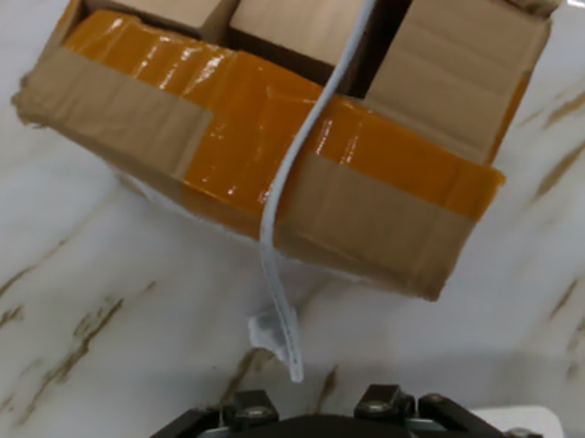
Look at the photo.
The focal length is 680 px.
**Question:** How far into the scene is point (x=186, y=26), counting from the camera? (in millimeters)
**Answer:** 308 millimeters from the camera.

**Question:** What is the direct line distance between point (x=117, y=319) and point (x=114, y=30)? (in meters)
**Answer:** Roughly 0.184 meters.

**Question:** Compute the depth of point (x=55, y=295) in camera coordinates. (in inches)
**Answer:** The depth is 16.8 inches.

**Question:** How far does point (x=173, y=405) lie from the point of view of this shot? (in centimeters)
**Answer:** Somewhere near 40.4 centimeters.

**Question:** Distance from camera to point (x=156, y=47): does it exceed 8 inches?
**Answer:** Yes.

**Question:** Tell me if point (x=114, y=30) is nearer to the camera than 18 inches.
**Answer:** Yes.

